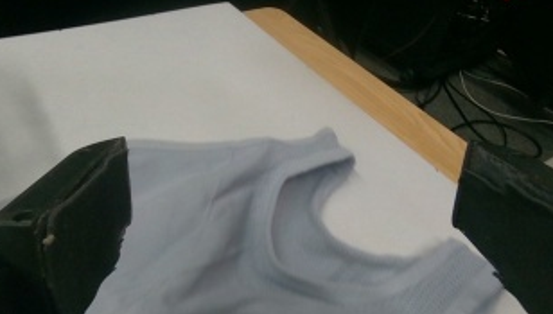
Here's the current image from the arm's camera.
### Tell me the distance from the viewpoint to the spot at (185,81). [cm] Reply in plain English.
From the lens, the spot at (185,81) is about 43.3 cm away.

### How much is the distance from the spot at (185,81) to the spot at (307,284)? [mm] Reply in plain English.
From the spot at (185,81) to the spot at (307,284) it is 270 mm.

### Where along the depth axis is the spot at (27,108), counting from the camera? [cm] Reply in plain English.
The distance between the lens and the spot at (27,108) is 36.3 cm.

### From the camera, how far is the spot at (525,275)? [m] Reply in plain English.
The distance from the camera to the spot at (525,275) is 0.079 m.

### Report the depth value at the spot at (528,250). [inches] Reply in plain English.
Seen from the camera, the spot at (528,250) lies at a depth of 3.0 in.

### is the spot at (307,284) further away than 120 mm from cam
yes

